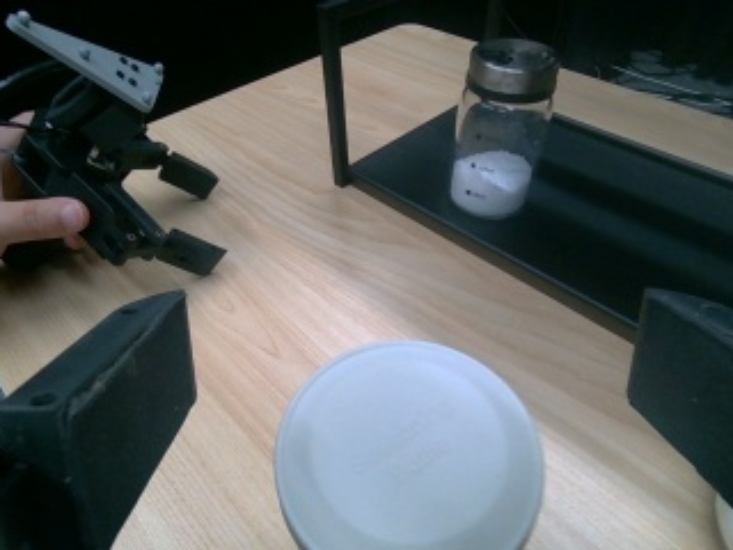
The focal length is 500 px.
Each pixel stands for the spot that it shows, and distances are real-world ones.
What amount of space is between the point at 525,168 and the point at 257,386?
0.730ft

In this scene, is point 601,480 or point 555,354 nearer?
point 601,480

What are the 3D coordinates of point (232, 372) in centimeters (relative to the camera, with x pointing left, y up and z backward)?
(7.5, -5.5, -27.8)

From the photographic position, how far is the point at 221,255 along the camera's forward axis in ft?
1.09

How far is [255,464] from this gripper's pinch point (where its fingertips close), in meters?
0.17

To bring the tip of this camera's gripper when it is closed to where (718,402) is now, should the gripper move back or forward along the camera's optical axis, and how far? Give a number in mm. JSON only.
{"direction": "back", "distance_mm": 34}

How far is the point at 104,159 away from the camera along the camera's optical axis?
31.3cm

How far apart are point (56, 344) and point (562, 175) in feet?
1.24

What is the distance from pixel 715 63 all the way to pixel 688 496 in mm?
2498

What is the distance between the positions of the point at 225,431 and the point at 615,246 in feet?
0.89

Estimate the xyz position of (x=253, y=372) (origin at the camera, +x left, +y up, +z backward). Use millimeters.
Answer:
(63, -55, -278)

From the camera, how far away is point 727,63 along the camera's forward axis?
2.09 meters

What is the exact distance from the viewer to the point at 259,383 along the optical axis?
0.894ft

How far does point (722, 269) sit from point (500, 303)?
14.6 centimetres

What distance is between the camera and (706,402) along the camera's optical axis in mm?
81

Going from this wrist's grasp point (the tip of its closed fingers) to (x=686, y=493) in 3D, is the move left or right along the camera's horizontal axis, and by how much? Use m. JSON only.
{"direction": "right", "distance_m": 0.140}

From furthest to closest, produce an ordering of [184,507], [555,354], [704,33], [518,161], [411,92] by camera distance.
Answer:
[704,33], [411,92], [518,161], [555,354], [184,507]

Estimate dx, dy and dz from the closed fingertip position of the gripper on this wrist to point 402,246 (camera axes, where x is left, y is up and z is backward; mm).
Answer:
(-17, 27, -240)

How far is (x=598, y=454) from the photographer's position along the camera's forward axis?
0.797 ft

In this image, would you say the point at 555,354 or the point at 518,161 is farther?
the point at 518,161

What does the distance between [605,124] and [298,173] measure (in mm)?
294

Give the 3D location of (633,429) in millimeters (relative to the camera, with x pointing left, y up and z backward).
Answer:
(-135, -78, -252)

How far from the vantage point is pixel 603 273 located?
317 mm

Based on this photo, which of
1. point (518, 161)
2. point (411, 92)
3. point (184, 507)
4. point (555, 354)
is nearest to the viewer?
point (184, 507)

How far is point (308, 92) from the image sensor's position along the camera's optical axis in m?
0.53

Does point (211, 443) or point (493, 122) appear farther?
point (493, 122)

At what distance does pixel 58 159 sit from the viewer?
28.7 cm
